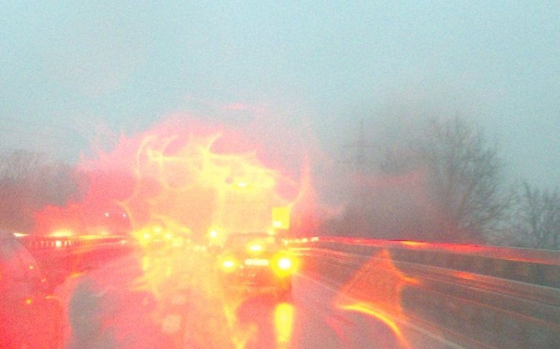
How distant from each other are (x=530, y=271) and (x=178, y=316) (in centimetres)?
593

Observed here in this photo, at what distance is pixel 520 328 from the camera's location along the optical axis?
51.7ft

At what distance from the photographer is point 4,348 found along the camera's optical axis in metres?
7.57

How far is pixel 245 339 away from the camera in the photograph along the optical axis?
24.0 meters

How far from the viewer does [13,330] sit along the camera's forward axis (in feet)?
24.9

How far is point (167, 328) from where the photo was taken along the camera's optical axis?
1626 centimetres

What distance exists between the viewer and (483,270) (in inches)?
725

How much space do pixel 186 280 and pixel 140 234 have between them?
41.4m

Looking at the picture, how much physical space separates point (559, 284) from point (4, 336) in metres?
8.84

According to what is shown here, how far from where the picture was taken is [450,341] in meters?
15.3

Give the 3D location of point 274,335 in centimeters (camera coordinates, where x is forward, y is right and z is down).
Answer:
(2403, -13, 333)

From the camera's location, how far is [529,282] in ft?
51.9

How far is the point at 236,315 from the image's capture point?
78.4 feet

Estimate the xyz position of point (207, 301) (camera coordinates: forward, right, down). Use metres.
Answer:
(23.77, -1.54, 2.60)

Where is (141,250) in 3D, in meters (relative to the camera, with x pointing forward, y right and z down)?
(64.91, -8.13, 4.27)
